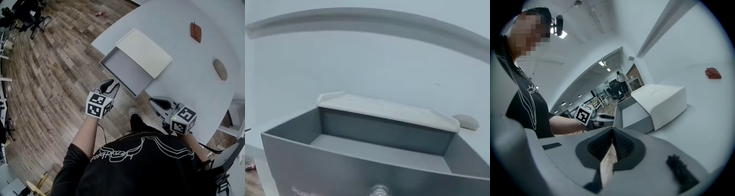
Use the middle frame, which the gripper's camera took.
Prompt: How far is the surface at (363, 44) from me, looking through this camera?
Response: 119.9cm

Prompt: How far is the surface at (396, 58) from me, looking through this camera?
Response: 115.2cm

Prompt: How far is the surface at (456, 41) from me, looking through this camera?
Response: 102.3cm

